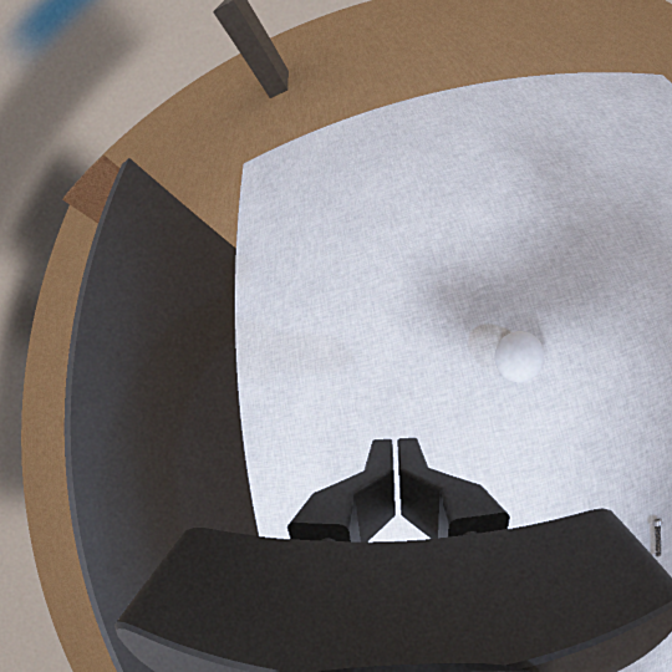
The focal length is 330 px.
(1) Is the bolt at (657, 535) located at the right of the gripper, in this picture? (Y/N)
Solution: Y
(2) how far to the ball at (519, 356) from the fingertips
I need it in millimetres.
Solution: Approximately 137 mm
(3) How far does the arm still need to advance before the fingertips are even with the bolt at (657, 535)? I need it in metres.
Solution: Approximately 0.031 m
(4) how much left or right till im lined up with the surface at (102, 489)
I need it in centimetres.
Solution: Left: 30.2 cm
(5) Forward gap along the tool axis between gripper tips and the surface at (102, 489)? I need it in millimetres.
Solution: Approximately 83 mm
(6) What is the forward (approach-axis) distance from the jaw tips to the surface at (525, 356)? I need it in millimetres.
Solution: Approximately 98 mm
